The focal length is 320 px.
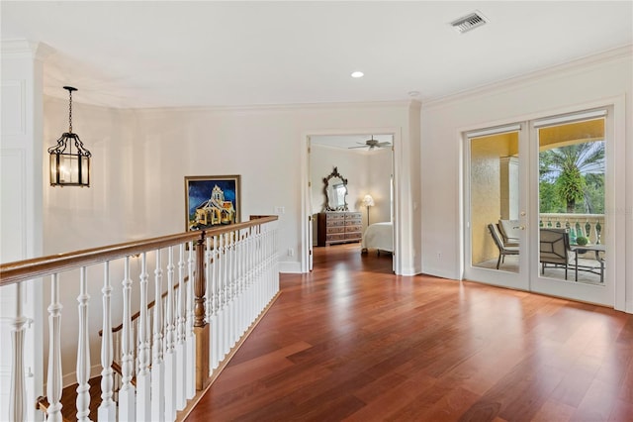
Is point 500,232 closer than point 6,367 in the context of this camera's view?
No

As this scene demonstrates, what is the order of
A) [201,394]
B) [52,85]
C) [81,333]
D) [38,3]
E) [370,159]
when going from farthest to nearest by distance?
[370,159], [52,85], [38,3], [201,394], [81,333]

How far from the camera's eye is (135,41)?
3.13 metres

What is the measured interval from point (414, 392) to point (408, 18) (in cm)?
294

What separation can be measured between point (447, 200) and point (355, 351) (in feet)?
10.5

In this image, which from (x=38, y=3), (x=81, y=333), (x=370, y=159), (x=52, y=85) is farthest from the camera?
(x=370, y=159)

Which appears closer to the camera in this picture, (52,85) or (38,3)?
(38,3)

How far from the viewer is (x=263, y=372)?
7.29 ft

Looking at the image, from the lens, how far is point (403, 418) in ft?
5.79

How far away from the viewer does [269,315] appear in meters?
3.35

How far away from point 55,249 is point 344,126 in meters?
4.77

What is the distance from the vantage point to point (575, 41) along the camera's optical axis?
317cm

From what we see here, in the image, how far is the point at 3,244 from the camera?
3.04m

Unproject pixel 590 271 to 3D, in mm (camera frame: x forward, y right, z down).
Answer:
(3686, 3199, 709)

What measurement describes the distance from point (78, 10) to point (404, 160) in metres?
4.26

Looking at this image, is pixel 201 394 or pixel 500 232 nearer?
pixel 201 394

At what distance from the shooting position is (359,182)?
9.84 meters

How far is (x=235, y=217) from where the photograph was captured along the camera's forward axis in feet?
17.8

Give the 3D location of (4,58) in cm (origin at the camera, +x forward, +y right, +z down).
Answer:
(316, -312, -152)

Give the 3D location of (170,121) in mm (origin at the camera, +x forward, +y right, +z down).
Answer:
(5434, -2507, -1538)

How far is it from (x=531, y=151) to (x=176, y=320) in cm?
447

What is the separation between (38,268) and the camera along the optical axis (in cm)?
104

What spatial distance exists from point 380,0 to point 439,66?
156 centimetres
